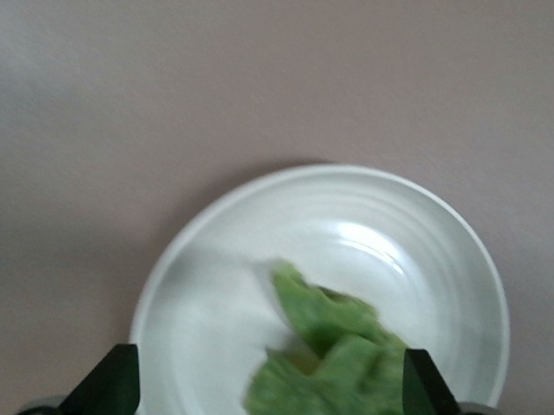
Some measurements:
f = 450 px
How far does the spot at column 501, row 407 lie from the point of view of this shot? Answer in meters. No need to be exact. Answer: 0.27
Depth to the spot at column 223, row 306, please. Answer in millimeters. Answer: 237
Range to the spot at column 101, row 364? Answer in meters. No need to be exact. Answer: 0.14
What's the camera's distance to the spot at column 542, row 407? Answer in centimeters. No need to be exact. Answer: 28
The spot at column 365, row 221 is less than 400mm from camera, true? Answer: yes
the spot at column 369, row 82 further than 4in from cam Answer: yes
